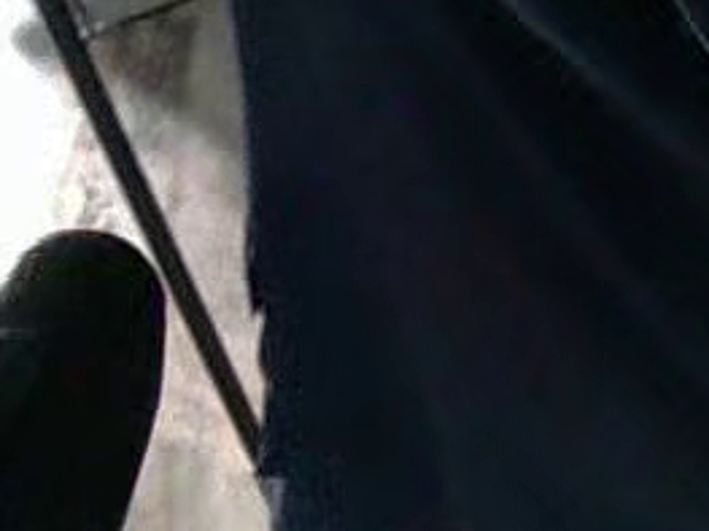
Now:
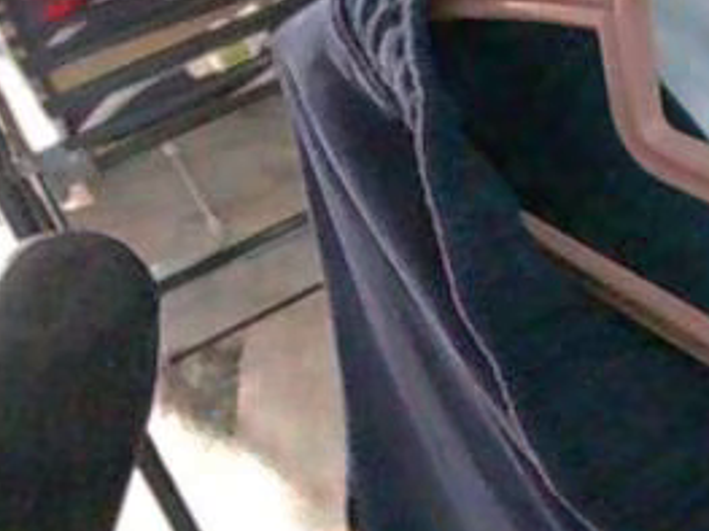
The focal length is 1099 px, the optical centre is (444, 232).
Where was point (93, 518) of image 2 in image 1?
on the gripper
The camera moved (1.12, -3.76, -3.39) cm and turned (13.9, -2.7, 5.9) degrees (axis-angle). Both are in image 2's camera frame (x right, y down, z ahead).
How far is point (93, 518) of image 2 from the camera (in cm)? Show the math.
Same point in image 1: it moves with the camera, so can't triangulate
Depth ≈ 8.5 cm
